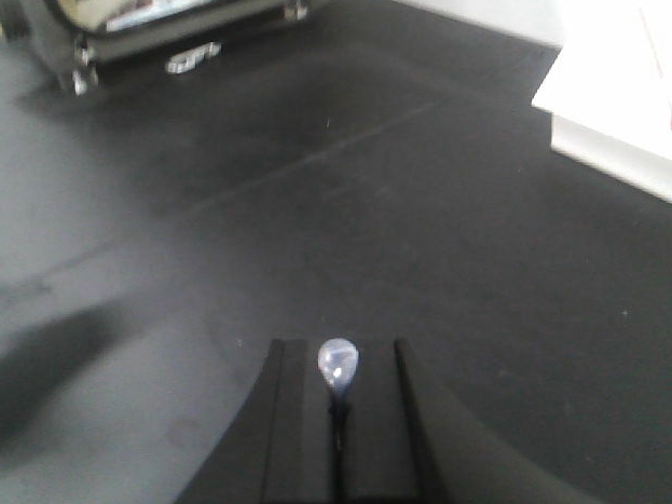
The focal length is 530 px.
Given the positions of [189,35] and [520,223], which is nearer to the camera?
[520,223]

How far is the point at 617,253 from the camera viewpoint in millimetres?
419

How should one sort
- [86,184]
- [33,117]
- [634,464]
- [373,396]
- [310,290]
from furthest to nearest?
[33,117] > [86,184] > [310,290] > [634,464] > [373,396]

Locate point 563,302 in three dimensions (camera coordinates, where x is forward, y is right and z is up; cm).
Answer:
(38.6, 16.4, -3.7)

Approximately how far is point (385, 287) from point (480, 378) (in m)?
0.102

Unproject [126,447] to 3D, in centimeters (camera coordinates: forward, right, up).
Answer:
(32.2, -12.4, -11.6)

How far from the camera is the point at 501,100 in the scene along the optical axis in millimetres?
639

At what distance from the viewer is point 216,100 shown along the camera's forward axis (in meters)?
0.699

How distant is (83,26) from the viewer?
2.204 ft

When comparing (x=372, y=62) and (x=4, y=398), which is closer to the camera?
(x=4, y=398)

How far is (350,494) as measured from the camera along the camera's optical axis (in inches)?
2.96

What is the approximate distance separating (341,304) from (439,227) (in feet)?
0.403

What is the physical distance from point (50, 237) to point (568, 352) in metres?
0.443

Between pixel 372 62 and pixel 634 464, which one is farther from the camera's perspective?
pixel 372 62

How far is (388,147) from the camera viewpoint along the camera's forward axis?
575mm

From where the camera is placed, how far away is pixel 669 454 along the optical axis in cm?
29.5

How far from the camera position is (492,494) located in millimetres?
65

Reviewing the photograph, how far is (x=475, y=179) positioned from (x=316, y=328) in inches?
9.20

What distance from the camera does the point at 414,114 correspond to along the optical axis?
0.629 meters

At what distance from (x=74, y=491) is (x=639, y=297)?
0.385m

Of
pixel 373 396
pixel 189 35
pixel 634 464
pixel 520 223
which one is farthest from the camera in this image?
pixel 189 35

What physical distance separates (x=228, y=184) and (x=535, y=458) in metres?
0.375

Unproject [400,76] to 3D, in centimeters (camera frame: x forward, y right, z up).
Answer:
(71.8, 8.8, 23.9)
